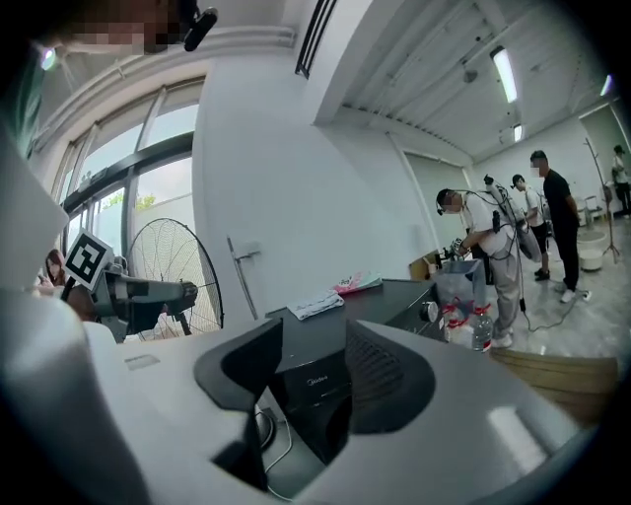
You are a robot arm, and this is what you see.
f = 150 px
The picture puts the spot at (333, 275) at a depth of 109.0cm.
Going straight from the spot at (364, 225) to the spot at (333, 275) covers 51.1cm.
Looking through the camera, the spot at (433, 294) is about 40.1cm away.
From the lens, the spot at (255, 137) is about 107.5cm away.
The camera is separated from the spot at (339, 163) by 126.4cm.
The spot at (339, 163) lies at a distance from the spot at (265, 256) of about 105.6cm.
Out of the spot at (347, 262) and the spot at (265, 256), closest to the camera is the spot at (265, 256).
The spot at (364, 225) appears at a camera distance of 123.1cm.
